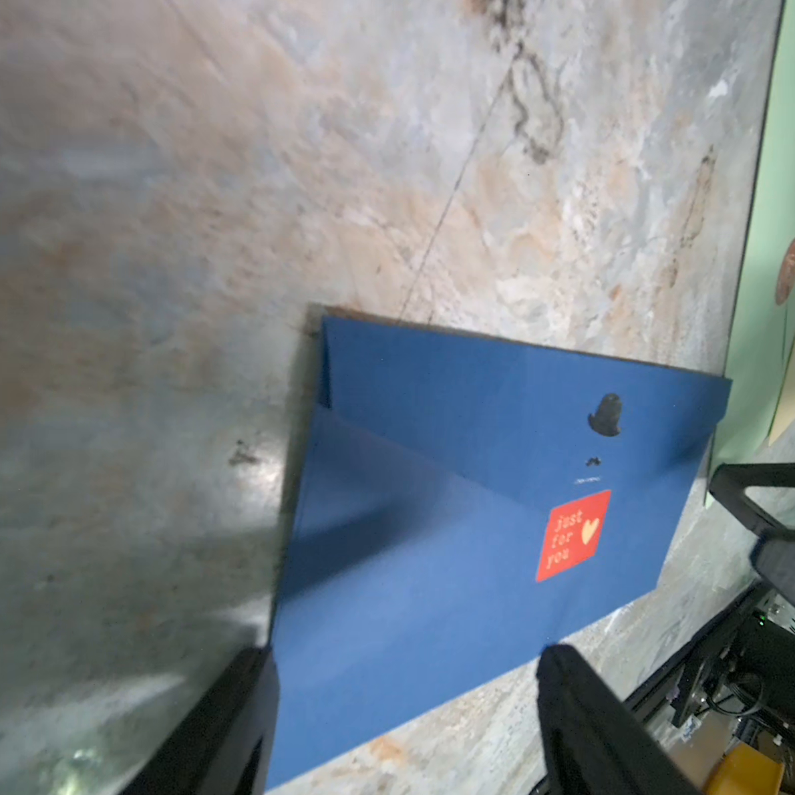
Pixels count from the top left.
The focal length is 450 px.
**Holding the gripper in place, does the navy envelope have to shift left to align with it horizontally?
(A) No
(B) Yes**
(B) Yes

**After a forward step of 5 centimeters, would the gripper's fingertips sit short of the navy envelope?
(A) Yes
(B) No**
(B) No

